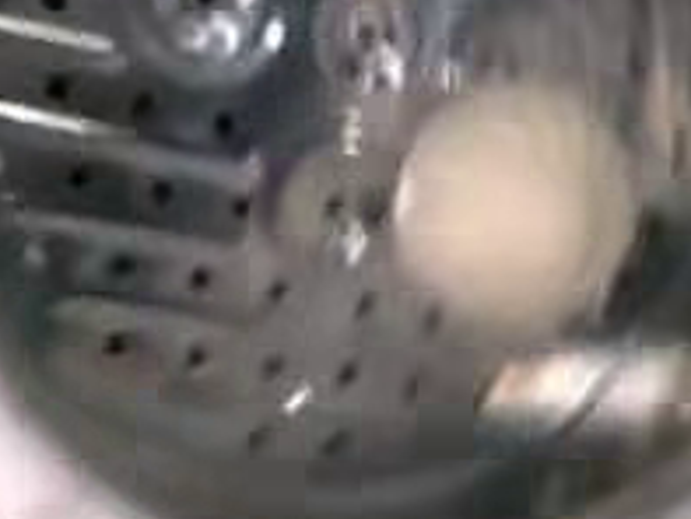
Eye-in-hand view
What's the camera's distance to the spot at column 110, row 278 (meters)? ~0.336 meters
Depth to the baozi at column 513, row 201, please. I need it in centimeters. ~33.1 centimeters
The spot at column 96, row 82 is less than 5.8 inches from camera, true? no
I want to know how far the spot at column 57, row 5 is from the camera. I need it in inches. ~12.7 inches
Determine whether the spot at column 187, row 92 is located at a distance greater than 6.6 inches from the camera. yes
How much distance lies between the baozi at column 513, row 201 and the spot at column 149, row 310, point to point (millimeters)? ~111 millimeters
